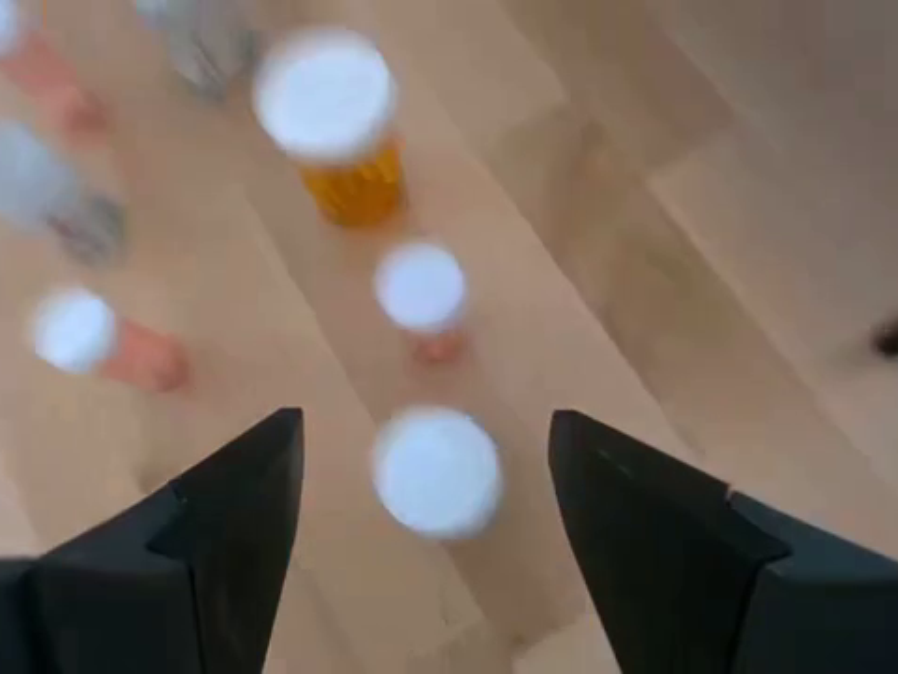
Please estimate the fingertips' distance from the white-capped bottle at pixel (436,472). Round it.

About 6 cm from the white-capped bottle at pixel (436,472).

